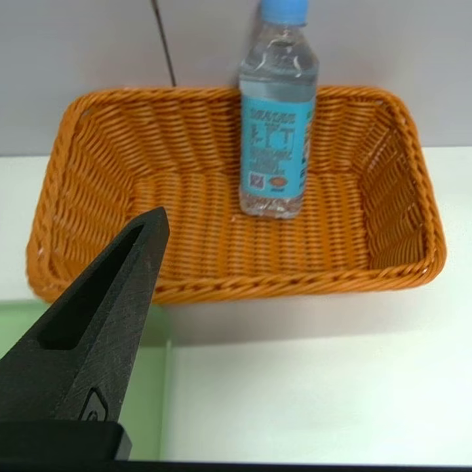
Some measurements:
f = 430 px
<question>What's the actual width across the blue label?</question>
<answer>53 mm</answer>
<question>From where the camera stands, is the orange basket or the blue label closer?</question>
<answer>The blue label</answer>
